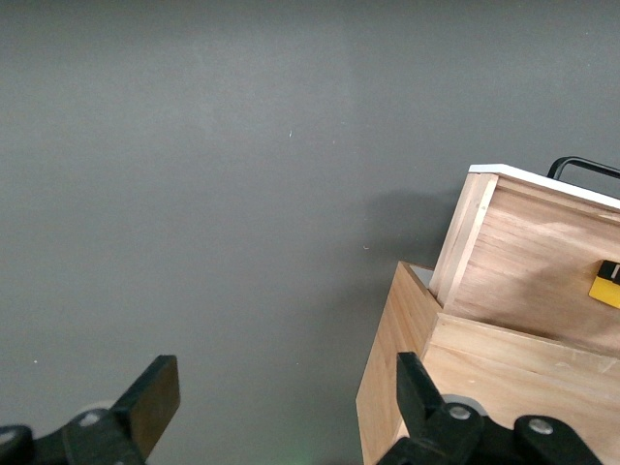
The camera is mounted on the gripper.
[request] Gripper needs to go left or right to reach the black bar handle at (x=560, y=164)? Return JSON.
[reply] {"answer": "right"}
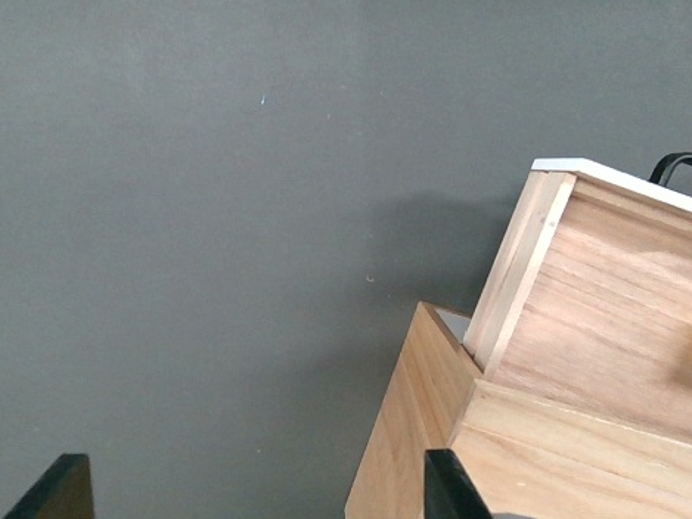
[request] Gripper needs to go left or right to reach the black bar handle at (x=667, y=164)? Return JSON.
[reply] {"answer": "right"}
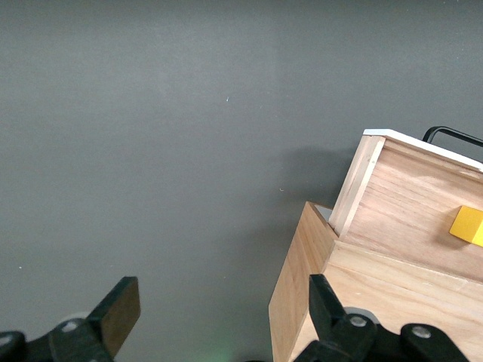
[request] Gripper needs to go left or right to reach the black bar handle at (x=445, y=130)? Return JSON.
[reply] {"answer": "right"}
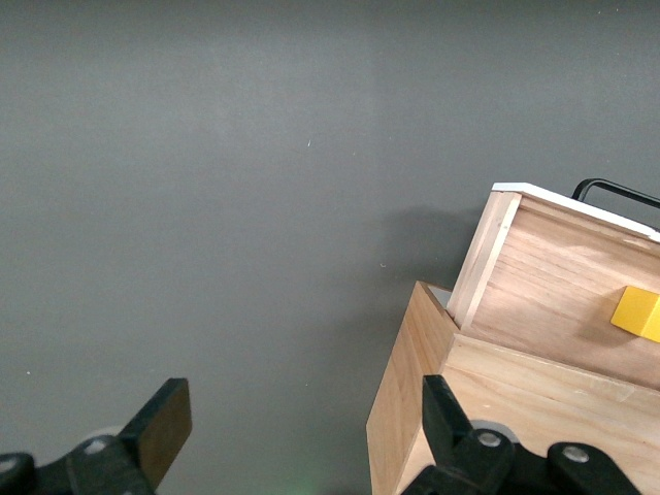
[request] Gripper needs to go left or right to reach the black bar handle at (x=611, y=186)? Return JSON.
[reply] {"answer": "right"}
